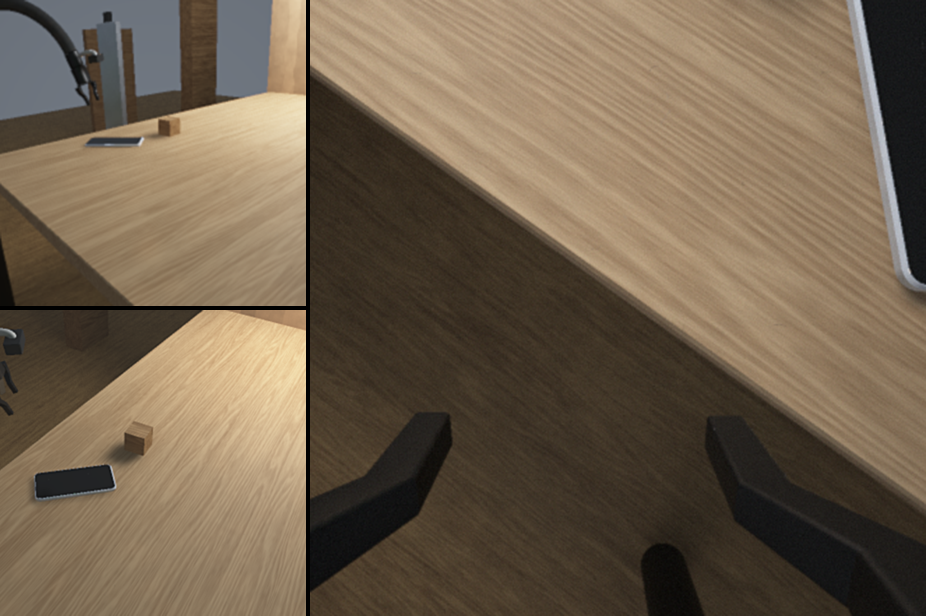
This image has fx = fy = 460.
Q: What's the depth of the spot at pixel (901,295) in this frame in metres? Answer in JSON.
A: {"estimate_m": 0.223}
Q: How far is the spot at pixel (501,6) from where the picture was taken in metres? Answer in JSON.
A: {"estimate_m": 0.223}
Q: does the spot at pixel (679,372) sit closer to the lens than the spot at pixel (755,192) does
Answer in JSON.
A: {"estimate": false}
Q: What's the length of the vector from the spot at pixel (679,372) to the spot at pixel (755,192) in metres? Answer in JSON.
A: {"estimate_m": 0.760}
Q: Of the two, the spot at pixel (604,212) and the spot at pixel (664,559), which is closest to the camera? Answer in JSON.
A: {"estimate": "spot at pixel (604,212)"}
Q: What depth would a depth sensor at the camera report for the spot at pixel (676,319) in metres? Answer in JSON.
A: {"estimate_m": 0.219}
